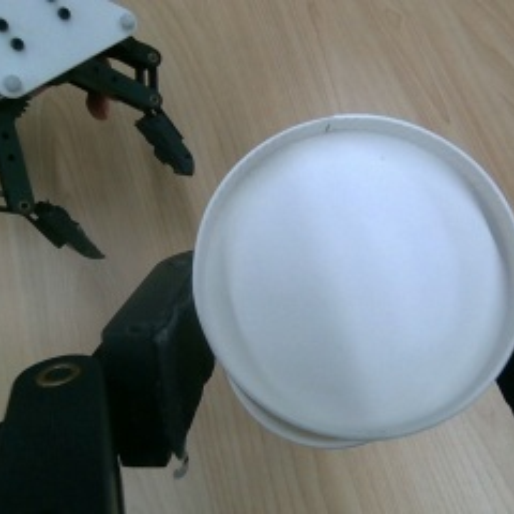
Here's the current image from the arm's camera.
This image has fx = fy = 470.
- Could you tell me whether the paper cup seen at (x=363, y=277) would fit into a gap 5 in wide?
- yes
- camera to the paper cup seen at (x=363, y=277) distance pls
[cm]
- 7.8 cm
